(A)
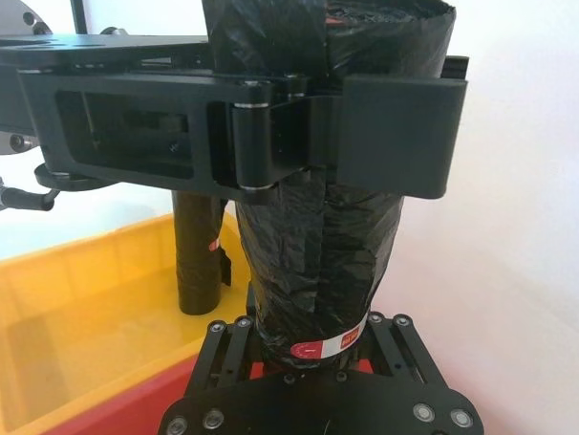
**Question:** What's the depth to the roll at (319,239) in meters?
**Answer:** 0.089 m

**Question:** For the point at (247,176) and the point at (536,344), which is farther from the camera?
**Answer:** the point at (536,344)

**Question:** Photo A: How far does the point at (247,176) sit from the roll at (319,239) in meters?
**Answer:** 0.031 m

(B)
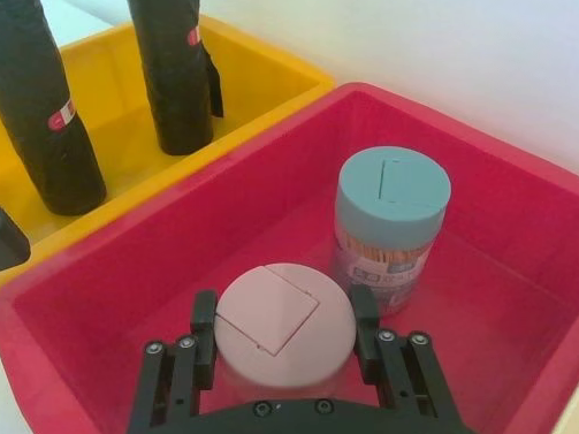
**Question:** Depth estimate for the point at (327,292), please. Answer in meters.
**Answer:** 0.166 m

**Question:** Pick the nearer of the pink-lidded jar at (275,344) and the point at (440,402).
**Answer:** the point at (440,402)

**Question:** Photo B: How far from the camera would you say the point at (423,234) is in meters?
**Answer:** 0.198 m

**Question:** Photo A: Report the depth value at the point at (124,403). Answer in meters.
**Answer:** 0.239 m

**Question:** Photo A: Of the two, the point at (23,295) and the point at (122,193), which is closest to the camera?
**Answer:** the point at (23,295)

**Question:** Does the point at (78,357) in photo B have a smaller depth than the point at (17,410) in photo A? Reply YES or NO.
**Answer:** YES

